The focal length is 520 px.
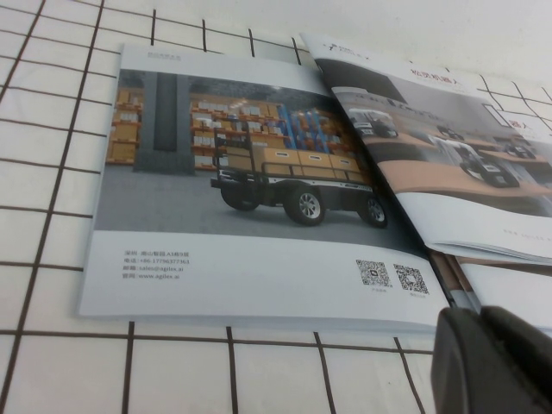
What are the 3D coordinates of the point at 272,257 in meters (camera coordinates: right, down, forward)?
(0.000, 0.025, 0.299)

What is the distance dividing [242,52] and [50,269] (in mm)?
319

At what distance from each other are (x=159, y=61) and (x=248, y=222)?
0.204 meters

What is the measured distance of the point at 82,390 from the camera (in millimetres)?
226

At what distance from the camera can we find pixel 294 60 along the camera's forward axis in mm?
528

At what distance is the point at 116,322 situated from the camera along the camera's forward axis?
0.833 ft

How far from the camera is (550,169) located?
1.588 ft

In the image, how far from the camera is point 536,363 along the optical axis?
0.087m

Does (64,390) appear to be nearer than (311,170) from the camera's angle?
Yes

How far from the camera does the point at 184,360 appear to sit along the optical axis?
249mm

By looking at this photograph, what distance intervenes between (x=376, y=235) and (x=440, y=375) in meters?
0.230

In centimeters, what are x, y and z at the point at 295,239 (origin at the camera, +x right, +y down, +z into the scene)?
(1.4, 1.6, 31.4)

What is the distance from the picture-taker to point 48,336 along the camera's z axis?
0.240 meters

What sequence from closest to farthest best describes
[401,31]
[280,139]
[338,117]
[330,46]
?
[280,139], [338,117], [330,46], [401,31]

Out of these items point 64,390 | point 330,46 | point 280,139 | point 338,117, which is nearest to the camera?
point 64,390

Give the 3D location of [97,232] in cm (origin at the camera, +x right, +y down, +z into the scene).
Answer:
(-9.7, 1.1, 28.9)

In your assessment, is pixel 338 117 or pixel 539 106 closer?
pixel 338 117

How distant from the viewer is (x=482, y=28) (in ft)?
1.980

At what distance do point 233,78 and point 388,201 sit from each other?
0.578ft

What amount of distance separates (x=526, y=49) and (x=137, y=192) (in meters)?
0.533

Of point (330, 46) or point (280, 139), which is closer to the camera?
point (280, 139)

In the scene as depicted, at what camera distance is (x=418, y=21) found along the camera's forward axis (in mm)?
585
